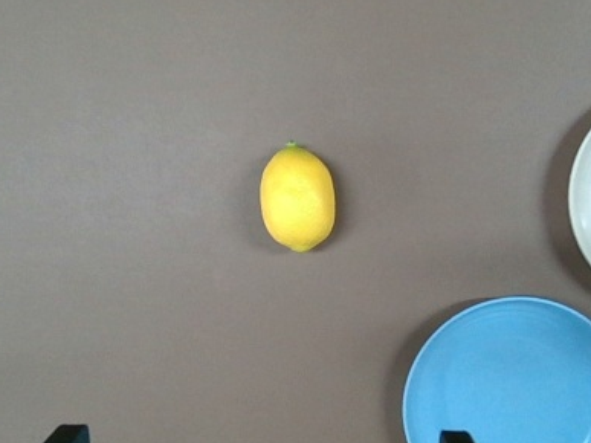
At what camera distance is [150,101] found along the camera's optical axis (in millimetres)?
541

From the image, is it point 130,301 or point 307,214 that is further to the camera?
point 130,301

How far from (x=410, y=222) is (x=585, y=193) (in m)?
0.152

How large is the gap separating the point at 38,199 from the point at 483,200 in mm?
405

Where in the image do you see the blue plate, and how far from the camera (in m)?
(516, 397), 0.519 m

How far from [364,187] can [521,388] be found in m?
0.227

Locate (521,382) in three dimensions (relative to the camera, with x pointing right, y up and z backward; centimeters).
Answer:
(20.1, -14.3, -51.8)

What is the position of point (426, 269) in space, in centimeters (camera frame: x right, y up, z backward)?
(11.8, -4.3, -53.1)

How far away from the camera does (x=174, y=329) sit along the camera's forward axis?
1.785 ft

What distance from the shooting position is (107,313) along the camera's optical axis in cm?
54.7

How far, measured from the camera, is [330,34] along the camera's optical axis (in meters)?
0.531

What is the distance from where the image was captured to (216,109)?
1.767 feet

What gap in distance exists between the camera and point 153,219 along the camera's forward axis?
1.783ft

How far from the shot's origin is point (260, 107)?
1.760ft

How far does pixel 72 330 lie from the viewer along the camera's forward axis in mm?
549

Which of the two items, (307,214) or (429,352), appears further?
(429,352)

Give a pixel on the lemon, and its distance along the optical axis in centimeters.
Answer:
(298, 196), 48.1 centimeters

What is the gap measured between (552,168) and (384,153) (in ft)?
0.490
